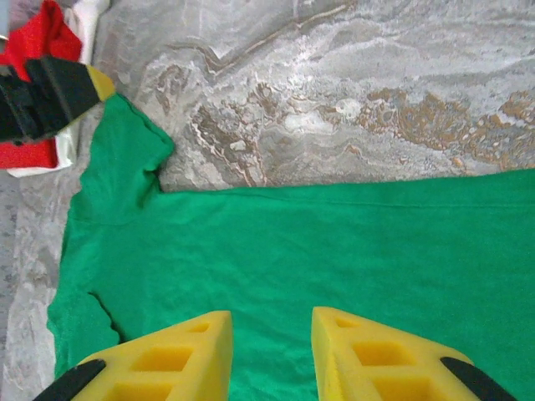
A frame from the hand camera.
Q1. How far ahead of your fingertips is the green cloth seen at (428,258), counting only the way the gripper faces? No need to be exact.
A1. 7 centimeters

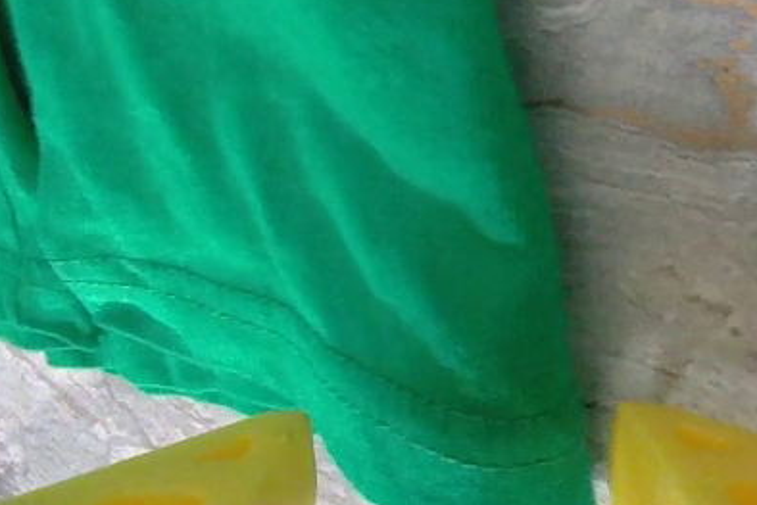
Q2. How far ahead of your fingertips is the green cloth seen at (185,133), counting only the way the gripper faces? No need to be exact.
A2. 4 centimeters

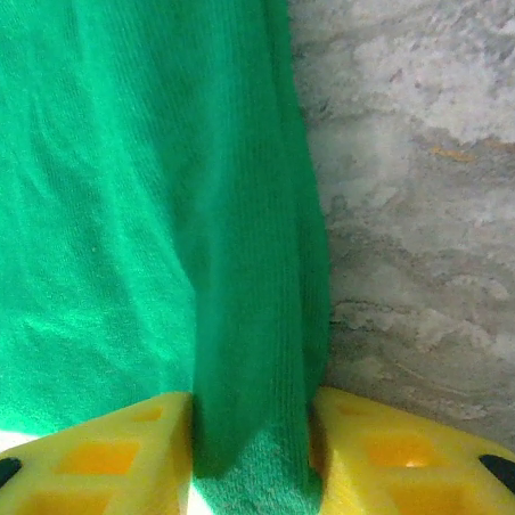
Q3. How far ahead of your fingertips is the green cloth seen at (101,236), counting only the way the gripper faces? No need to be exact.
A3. 2 centimeters

